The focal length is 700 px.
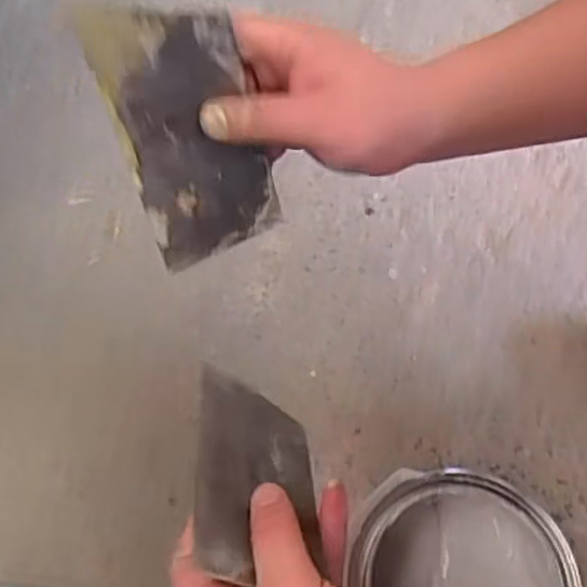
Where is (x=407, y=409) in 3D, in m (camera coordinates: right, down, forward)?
(0.111, 0.113, 0.680)

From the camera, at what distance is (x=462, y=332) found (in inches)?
28.11

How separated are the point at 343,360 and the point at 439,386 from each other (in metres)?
0.10

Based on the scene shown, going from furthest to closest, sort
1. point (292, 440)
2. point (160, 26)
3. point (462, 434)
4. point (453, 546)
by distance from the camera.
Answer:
point (462, 434), point (453, 546), point (292, 440), point (160, 26)

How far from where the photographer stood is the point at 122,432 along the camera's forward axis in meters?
0.66

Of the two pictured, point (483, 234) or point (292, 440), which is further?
point (483, 234)

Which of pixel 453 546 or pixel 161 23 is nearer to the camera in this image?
pixel 161 23

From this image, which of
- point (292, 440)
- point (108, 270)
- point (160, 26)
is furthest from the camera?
point (108, 270)

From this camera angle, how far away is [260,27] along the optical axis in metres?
0.36

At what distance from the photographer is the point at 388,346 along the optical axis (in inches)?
27.94

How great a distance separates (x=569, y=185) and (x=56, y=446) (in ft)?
2.00

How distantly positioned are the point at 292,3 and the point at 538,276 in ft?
1.60

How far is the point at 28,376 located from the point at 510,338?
0.48 meters

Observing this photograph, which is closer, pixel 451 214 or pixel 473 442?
pixel 473 442

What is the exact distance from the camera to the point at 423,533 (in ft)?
1.79

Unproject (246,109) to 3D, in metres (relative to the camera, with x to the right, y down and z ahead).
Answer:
(-0.024, -0.094, 0.356)

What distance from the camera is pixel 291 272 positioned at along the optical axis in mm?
738

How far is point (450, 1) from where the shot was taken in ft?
3.04

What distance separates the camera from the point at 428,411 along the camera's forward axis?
680mm

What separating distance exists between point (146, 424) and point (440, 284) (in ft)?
1.09

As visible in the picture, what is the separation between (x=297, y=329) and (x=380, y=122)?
37.3cm

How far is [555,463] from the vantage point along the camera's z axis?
0.66 m

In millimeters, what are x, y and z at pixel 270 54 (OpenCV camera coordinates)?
(-12, -123, 357)
